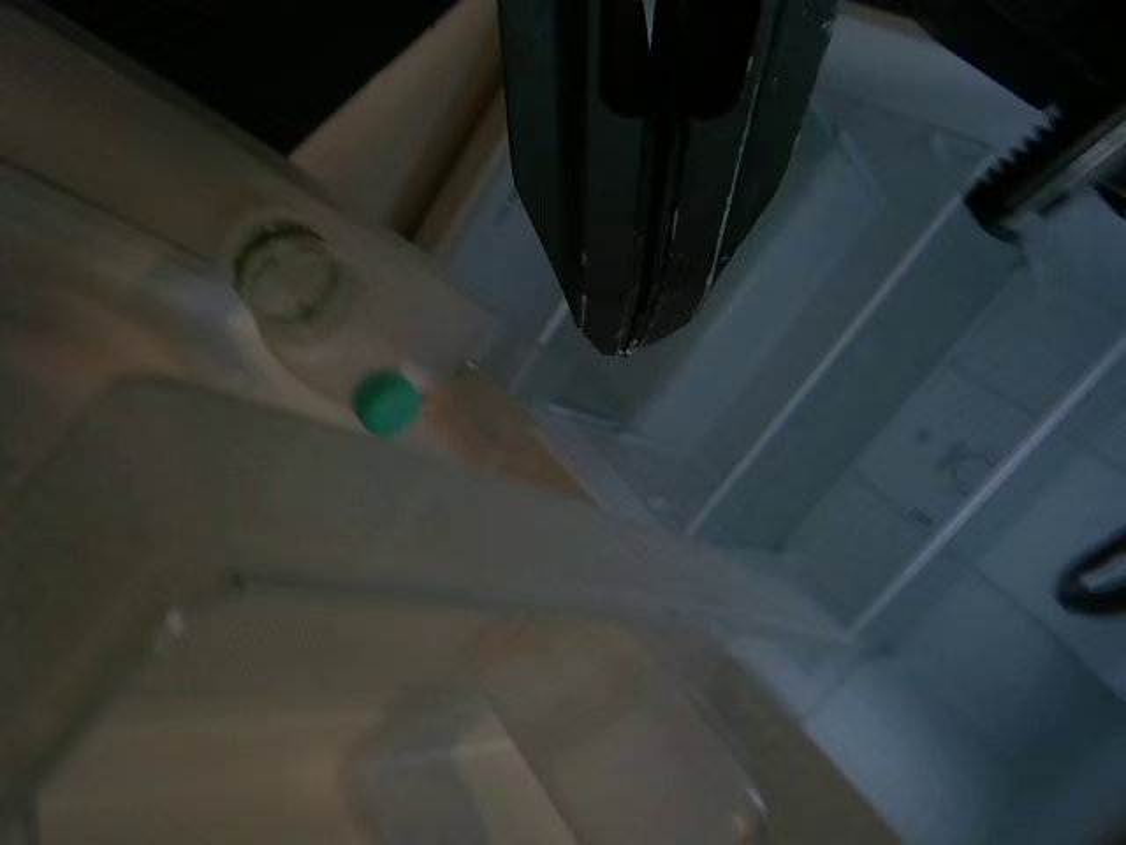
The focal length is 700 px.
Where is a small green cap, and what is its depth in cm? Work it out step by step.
Position in the image: (384, 400)
Endpoints: (362, 379), (408, 425)
Apparent span = sqrt((408 - 362)**2 + (425 - 379)**2) = 65 px
True span ~ 2.9 cm
Depth = focal length * true span / apparent span = 700 * 2.9 / 65 = 31.2 cm
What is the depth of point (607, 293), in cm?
8.9
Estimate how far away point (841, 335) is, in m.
0.654
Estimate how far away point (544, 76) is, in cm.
6.7
